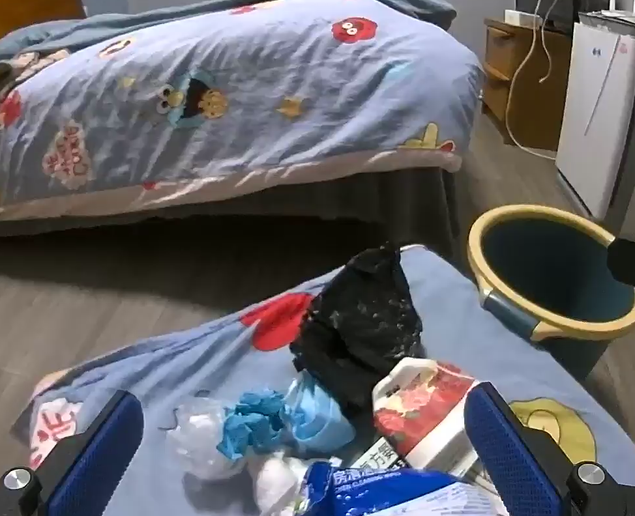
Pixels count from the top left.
(1) The spot at pixel (x=446, y=203) is it farther from camera than the spot at pixel (x=119, y=504)?
Solution: Yes
(2) The spot at pixel (x=461, y=314) is it farther from camera than the spot at pixel (x=135, y=204)?
Solution: No
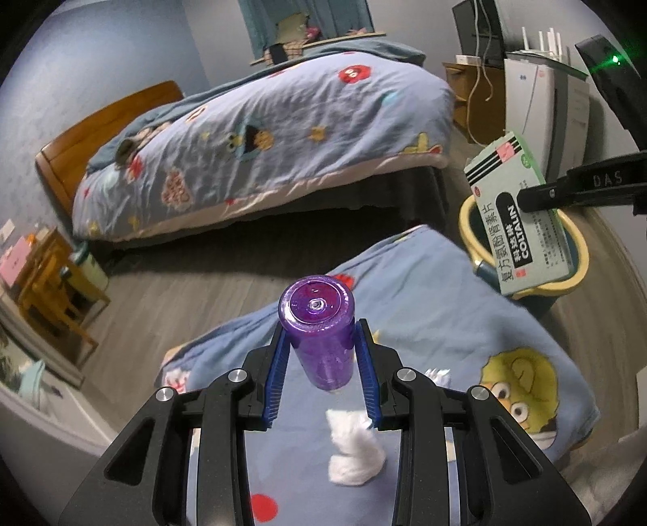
(3) The spot at pixel (x=281, y=164) is it farther from camera than the spot at pixel (x=125, y=207)?
Solution: No
(4) The spot at pixel (x=490, y=275) is it farther from camera than the spot at pixel (x=213, y=79)?
Solution: No
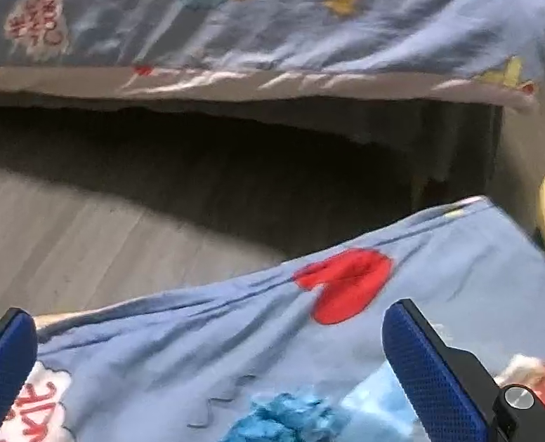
(5) The spot at pixel (x=284, y=71) is it farther from camera than the spot at pixel (x=317, y=202)?
Solution: No
(6) The spot at pixel (x=239, y=400) is it farther from camera than the spot at pixel (x=409, y=172)?
Solution: No
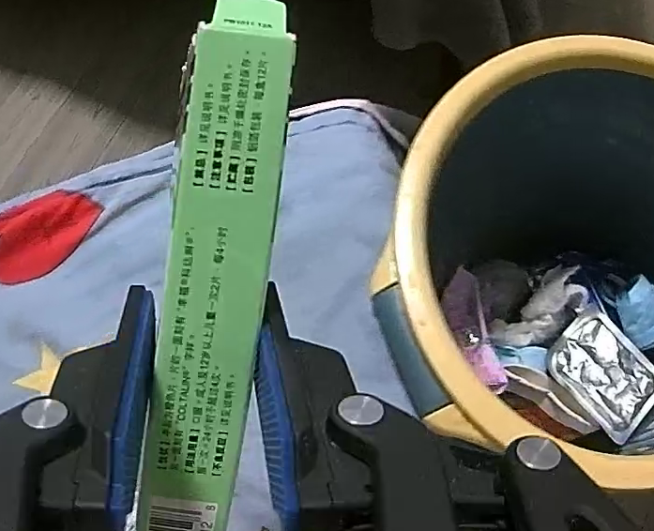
(7) The spot at pixel (x=494, y=151) is it farther from camera than the spot at pixel (x=491, y=278)?
Solution: No
(8) The spot at pixel (x=17, y=12) is it farther from camera than the spot at pixel (x=261, y=212)?
Solution: Yes
